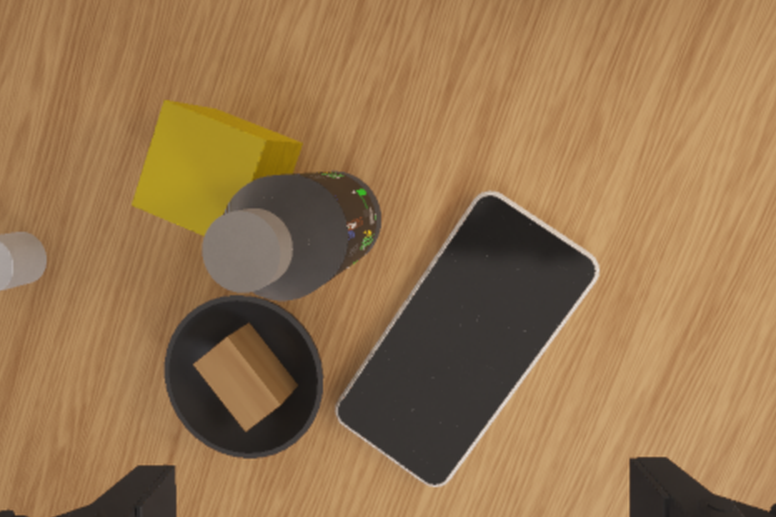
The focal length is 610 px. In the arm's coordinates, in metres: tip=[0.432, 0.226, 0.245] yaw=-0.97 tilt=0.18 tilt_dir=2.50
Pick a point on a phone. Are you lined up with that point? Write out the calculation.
Phone: at (465, 337)
Spot straight below the gripper: (460, 303)
Gap right in the picture ≈ 0.003 m
Gap up in the picture ≈ -0.018 m
Picture right, in the arm's axes = (cos(yaw), sin(yaw)) = (cos(-0.97), sin(-0.97)) = (0.565, -0.825)
Picture up, in the arm's axes = (-sin(yaw), cos(yaw)) = (0.825, 0.565)
Move = gap right × picture right + gap up × picture up = 0.003 × (0.565, -0.825) + (-0.018) × (0.825, 0.565) = (-0.013, -0.013) m
New position = tip + move = (0.432, 0.226) + (-0.013, -0.013) = (0.419, 0.213) m
Distance to move = √((-0.013)² + (-0.013)²) = 0.018 m
Lined up (within 0.02 m)? 0.018 < 0.02, so yes
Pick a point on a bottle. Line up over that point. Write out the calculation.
Bottle: at (292, 234)
Spot straight below the gripper: (460, 303)
Gap right in the picture ≈ -0.058 m
Gap up in the picture ≈ 0.050 m
Picture right, in the arm's axes = (cos(yaw), sin(yaw)) = (cos(-0.97), sin(-0.97)) = (0.565, -0.825)
Picture up, in the arm's axes = (-sin(yaw), cos(yaw)) = (0.825, 0.565)
Move = gap right × picture right + gap up × picture up = -0.058 × (0.565, -0.825) + 0.050 × (0.825, 0.565) = (0.008, 0.076) m
New position = tip + move = (0.432, 0.226) + (0.008, 0.076) = (0.440, 0.302) m
Distance to move = √(0.008² + 0.076²) = 0.076 m
Lined up to begin with (within 0.02 m)? 0.076 ≥ 0.02, so no
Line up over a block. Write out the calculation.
Block: at (247, 376)
Spot straight below the gripper: (460, 303)
Gap right in the picture ≈ -0.111 m
Gap up in the picture ≈ -0.035 m
Picture right, in the arm's axes = (cos(yaw), sin(yaw)) = (cos(-0.97), sin(-0.97)) = (0.565, -0.825)
Picture up, in the arm's axes = (-sin(yaw), cos(yaw)) = (0.825, 0.565)
Move = gap right × picture right + gap up × picture up = -0.111 × (0.565, -0.825) + (-0.035) × (0.825, 0.565) = (-0.092, 0.072) m
New position = tip + move = (0.432, 0.226) + (-0.092, 0.072) = (0.340, 0.298) m
Distance to move = √((-0.092)² + 0.072²) = 0.117 m
Lined up to begin with (within 0.02 m)? 0.117 ≥ 0.02, so no
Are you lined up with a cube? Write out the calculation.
Cube: at (205, 164)
Spot straight below the gripper: (460, 303)
Gap right in the picture ≈ -0.121 m
Gap up in the picture ≈ 0.077 m
Picture right, in the arm's axes = (cos(yaw), sin(yaw)) = (cos(-0.97), sin(-0.97)) = (0.565, -0.825)
Picture up, in the arm's axes = (-sin(yaw), cos(yaw)) = (0.825, 0.565)
Move = gap right × picture right + gap up × picture up = -0.121 × (0.565, -0.825) + 0.077 × (0.825, 0.565) = (-0.005, 0.143) m
New position = tip + move = (0.432, 0.226) + (-0.005, 0.143) = (0.427, 0.369) m
Distance to move = √((-0.005)² + 0.143²) = 0.143 m
Lined up (within 0.02 m)? 0.143 ≥ 0.02, so no
